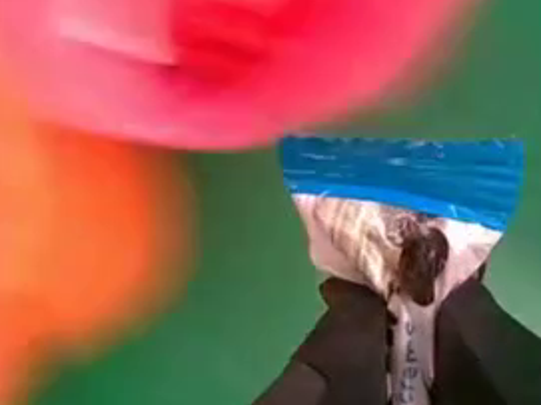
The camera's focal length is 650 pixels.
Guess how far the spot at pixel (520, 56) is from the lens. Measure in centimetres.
23.6
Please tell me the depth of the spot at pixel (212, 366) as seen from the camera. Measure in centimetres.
29.7
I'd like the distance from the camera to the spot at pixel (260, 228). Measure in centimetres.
28.4
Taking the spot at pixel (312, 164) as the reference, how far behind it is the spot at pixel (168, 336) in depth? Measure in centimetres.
20.5
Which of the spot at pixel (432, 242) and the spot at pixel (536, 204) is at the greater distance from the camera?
spot at pixel (536, 204)
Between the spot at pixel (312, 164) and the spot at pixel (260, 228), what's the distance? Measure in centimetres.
18.5
